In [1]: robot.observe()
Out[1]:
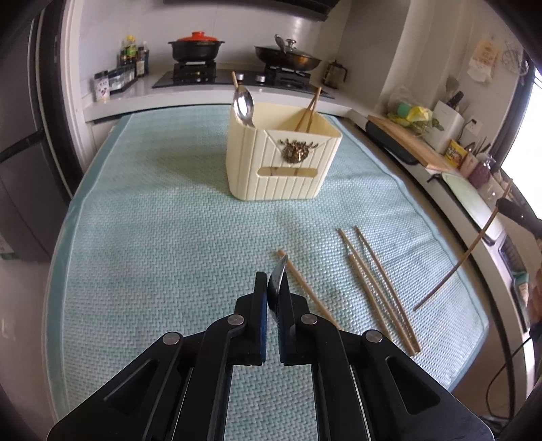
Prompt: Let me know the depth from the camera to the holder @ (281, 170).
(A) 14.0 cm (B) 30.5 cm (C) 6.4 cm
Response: (B)

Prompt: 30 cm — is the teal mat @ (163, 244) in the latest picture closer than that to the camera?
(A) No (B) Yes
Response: (B)

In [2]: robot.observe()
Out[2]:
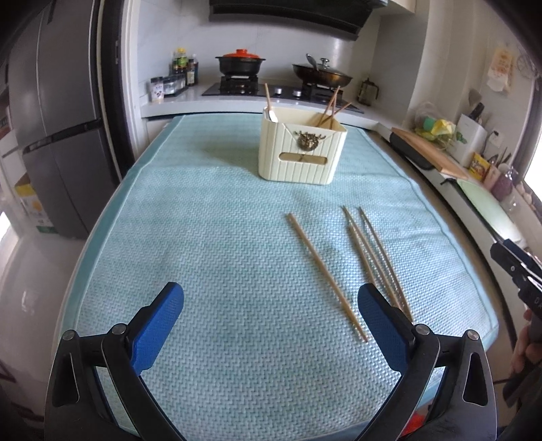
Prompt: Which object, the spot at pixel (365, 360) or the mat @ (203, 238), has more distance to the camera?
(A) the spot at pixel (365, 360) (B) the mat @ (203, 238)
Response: (B)

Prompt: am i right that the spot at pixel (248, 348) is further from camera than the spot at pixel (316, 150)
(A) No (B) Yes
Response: (A)

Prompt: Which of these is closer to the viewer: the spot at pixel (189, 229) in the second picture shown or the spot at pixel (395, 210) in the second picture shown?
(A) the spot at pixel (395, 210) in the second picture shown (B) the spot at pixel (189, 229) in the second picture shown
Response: (B)

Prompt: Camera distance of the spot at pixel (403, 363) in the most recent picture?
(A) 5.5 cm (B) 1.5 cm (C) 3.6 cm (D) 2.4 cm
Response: (A)

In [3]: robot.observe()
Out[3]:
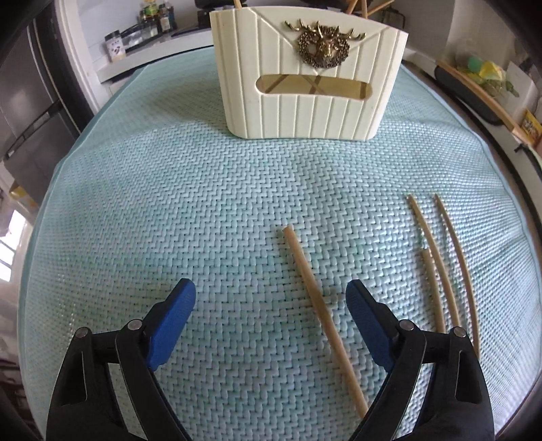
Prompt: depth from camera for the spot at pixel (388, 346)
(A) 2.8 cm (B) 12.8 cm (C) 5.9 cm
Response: (C)

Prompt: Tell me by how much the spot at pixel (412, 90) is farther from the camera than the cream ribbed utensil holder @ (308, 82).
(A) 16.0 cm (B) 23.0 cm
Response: (A)

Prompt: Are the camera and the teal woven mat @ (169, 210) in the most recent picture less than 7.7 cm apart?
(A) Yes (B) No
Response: (B)

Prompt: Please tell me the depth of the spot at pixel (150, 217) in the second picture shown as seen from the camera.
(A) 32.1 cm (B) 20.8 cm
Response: (A)

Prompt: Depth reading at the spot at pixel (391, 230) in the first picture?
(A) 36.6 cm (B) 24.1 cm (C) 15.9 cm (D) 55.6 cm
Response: (A)

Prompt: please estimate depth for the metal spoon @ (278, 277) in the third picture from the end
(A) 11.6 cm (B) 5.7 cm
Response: (A)

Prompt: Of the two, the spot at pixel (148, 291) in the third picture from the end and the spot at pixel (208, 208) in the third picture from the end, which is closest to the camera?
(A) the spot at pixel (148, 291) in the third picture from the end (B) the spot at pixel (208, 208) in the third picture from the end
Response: (A)

